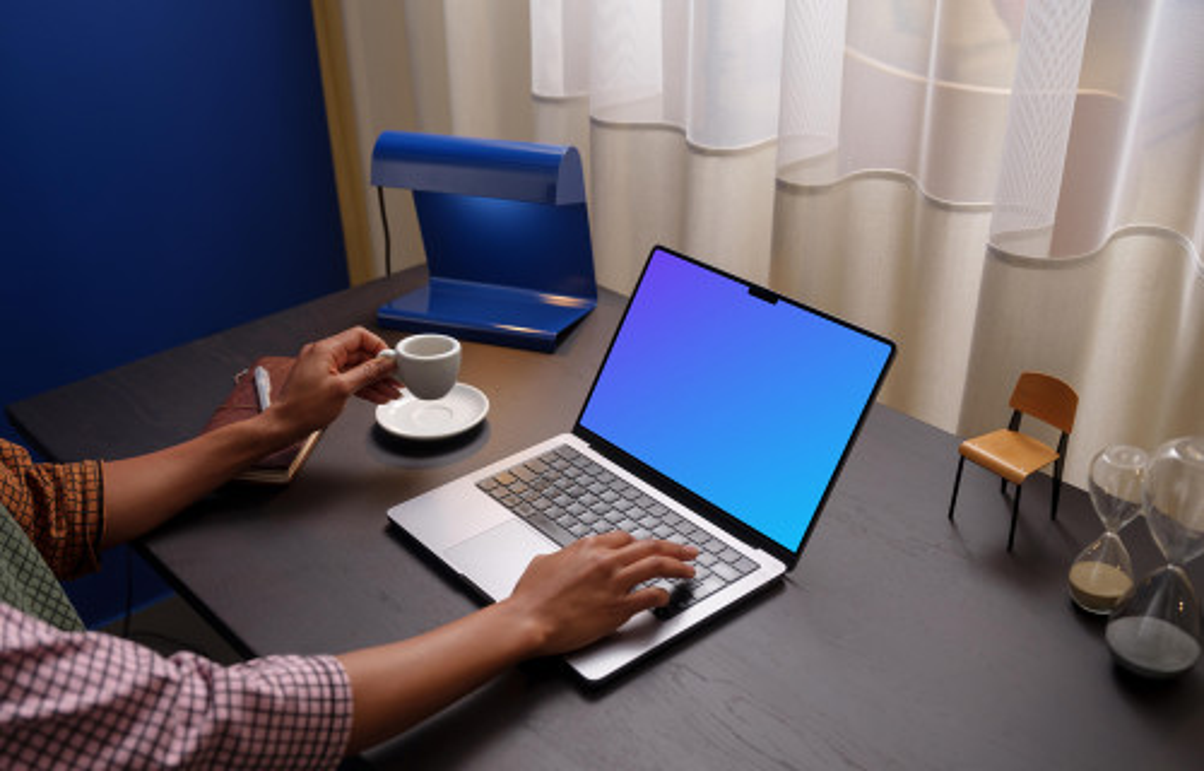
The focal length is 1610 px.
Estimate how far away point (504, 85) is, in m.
2.103
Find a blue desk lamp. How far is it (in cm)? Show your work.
Location: (492, 237)
Edges: (417, 133), (559, 340)
Apparent size = sqrt((559 - 417)^2 + (340 - 133)^2) = 251 px
True size ≈ 26.4 cm
Distance from the camera = focal length * true size / apparent size = 1610 * 26.4 / 251 = 169.3 cm
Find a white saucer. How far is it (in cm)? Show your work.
Location: (434, 413)
Edges: (376, 420), (487, 405)
Apparent size = sqrt((487 - 376)^2 + (420 - 405)^2) = 112 px
True size ≈ 10.5 cm
Distance from the camera = focal length * true size / apparent size = 1610 * 10.5 / 112 = 150.9 cm
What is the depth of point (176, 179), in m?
2.172
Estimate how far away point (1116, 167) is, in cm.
147.4
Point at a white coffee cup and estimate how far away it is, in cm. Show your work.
Location: (429, 365)
Edges: (410, 336), (446, 393)
Apparent size = sqrt((446 - 410)^2 + (393 - 336)^2) = 67 px
True size ≈ 6.2 cm
Distance from the camera = focal length * true size / apparent size = 1610 * 6.2 / 67 = 149.0 cm
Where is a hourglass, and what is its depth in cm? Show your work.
Location: (1116, 514)
Edges: (1094, 610), (1125, 446)
Apparent size = sqrt((1125 - 1094)^2 + (610 - 446)^2) = 167 px
True size ≈ 12.8 cm
Distance from the camera = focal length * true size / apparent size = 1610 * 12.8 / 167 = 123.4 cm
